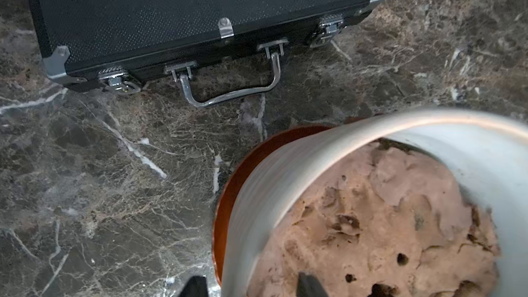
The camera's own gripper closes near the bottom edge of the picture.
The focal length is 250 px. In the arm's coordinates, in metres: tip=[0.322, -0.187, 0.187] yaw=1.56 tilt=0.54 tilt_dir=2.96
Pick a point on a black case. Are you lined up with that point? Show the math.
Black case: at (144, 8)
Going straight down, the gripper lands at: (235, 206)
Error right in the picture ~ -0.078 m
Error up in the picture ~ 0.166 m
Picture right, in the arm's axes = (cos(yaw), sin(yaw)) = (cos(1.56), sin(1.56)) = (0.011, 1.000)
Picture up, in the arm's axes = (-sin(yaw), cos(yaw)) = (-1.000, 0.011)
Move = error right * picture right + error up * picture up = -0.078 * (0.011, 1.000) + 0.166 * (-1.000, 0.011) = (-0.167, -0.076) m
Target = tip + move = (0.322, -0.187) + (-0.167, -0.076) = (0.155, -0.263) m
Length of the move = sqrt((-0.167)**2 + (-0.076)**2) = 0.183 m
Lined up (within 0.02 m)? 0.183 >= 0.02, so no
